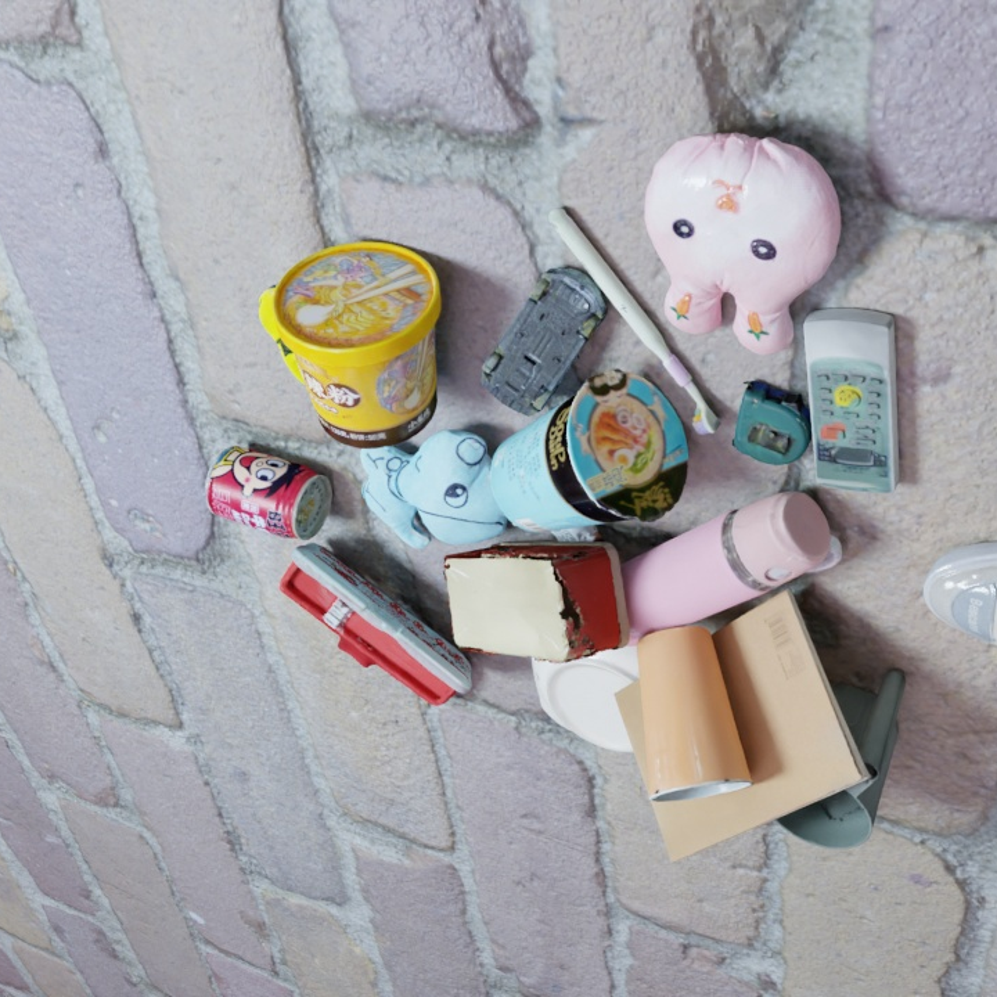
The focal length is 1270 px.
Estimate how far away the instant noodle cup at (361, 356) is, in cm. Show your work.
Edge pixels: (353, 242), (353, 447)
Actual size ≈ 15.1 cm
Size in pixels = 447 - 242 = 205 px
Depth = focal length · actual size / size in pixels = 1270 · 15.1 / 205 = 93.5 cm
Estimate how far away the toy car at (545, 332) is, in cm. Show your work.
Edge pixels: (591, 278), (506, 405)
Actual size ≈ 10.9 cm
Size in pixels = √((591 - 506)² + (405 - 278)²) = 153 px
Depth = focal length · actual size / size in pixels = 1270 · 10.9 / 153 = 90.5 cm
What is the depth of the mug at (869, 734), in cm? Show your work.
Edge pixels: (890, 670), (818, 846)
Actual size ≈ 14.8 cm
Size in pixels = √((890 - 818)² + (846 - 670)²) = 190 px
Depth = focal length · actual size / size in pixels = 1270 · 14.8 / 190 = 98.9 cm
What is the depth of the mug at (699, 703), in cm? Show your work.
Edge pixels: (661, 630), (704, 797)
Actual size ≈ 13.2 cm
Size in pixels = √((704 - 661)² + (797 - 630)²) = 172 px
Depth = focal length · actual size / size in pixels = 1270 · 13.2 / 172 = 97.5 cm
